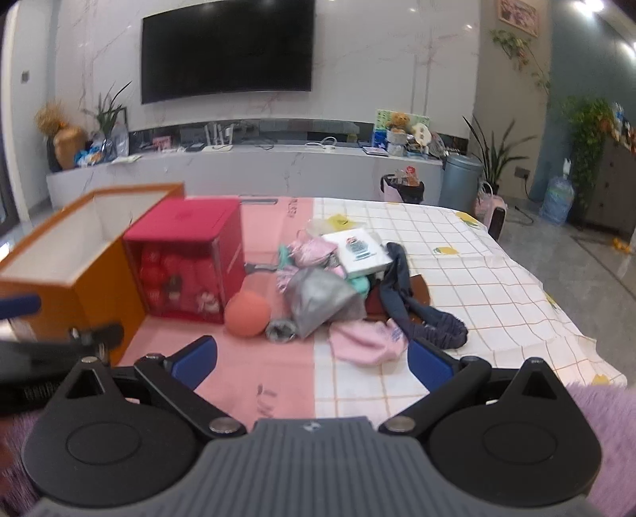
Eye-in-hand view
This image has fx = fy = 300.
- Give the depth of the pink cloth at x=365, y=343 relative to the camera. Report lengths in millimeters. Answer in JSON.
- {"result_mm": 300}
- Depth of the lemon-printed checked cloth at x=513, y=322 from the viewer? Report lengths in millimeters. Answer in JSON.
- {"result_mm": 346}
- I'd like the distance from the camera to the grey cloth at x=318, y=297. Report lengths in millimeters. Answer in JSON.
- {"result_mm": 314}
